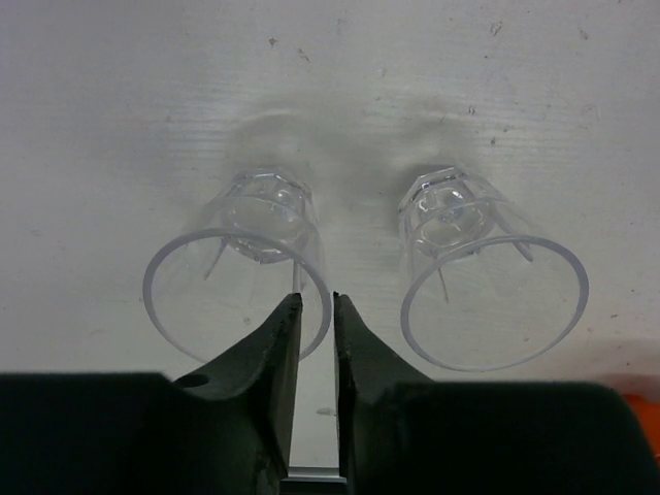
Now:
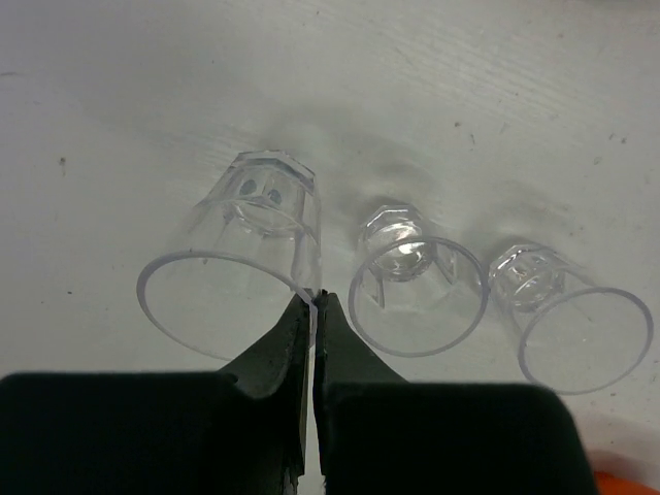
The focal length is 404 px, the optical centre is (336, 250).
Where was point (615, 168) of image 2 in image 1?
[527, 31]
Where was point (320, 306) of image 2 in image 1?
on the gripper
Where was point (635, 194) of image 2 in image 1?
[572, 60]
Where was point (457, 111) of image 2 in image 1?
[265, 22]
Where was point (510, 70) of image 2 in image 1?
out of view
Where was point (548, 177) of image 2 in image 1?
[431, 75]
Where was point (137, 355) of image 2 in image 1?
hidden
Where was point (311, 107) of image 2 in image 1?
[83, 79]
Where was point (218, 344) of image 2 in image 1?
[142, 356]
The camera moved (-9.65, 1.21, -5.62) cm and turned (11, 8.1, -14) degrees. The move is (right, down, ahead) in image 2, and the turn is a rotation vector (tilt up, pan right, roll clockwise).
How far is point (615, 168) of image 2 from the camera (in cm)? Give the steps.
In image 1: (527, 31)
Lens distortion: small
Corrected for the turn = (527, 31) rotated by (-11, -8.1, 14) degrees = (483, 170)
Parallax in x = 483 - 615 = -132 px
Pixels from centre = 483 - 336 = 147 px
Depth = (focal length * move right - pixels from centre * move ahead) / parallax = (404 * (-9.65) - 147 * (-5.62)) / (-132) = (-3898.6 - (-826.14)) / (-132) = -3072.46 / (-132) = 23.3 cm
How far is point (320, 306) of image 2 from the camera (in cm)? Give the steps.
In image 1: it moves with the camera, so can't triangulate
Estimated depth: about 13.1 cm
